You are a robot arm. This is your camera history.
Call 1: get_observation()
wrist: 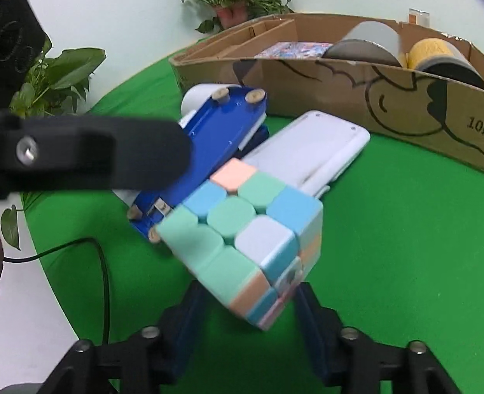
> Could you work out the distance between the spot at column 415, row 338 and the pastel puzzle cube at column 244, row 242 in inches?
4.1
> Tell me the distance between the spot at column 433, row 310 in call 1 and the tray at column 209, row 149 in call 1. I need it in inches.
6.8
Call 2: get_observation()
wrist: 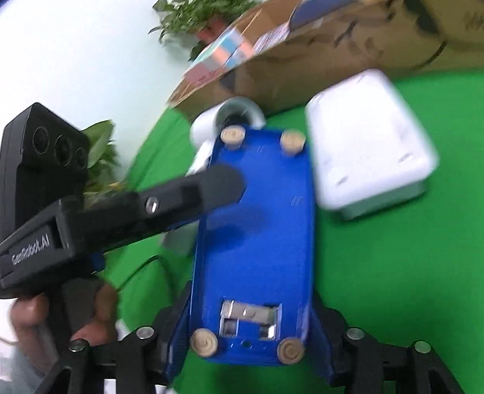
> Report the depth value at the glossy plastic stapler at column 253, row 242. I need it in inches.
4.0
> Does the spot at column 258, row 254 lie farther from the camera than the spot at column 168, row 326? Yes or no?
Yes.
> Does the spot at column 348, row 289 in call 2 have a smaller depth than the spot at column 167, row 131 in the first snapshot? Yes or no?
No.
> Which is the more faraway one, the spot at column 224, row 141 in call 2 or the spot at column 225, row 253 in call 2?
spot at column 224, row 141 in call 2
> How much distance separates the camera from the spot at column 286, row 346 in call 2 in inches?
2.9
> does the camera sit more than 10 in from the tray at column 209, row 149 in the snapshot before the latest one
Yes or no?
No.
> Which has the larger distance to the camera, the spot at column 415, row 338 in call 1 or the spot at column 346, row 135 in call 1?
spot at column 346, row 135 in call 1
